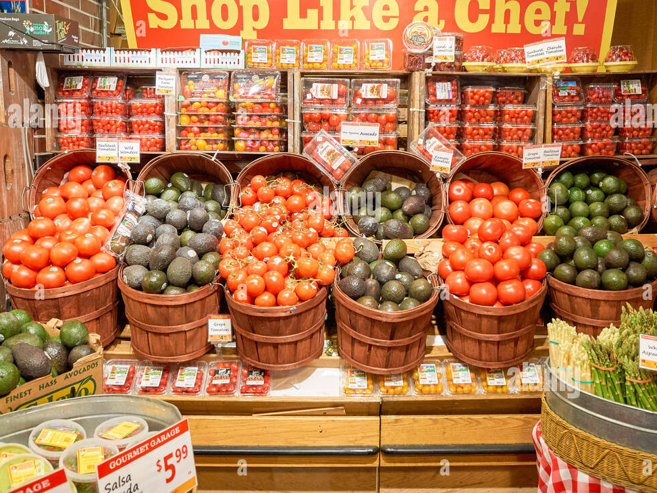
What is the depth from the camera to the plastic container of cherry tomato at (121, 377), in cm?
274.0
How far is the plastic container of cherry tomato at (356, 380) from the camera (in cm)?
270.1
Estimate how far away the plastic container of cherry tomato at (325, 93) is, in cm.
343.0
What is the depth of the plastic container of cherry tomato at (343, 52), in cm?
355.1
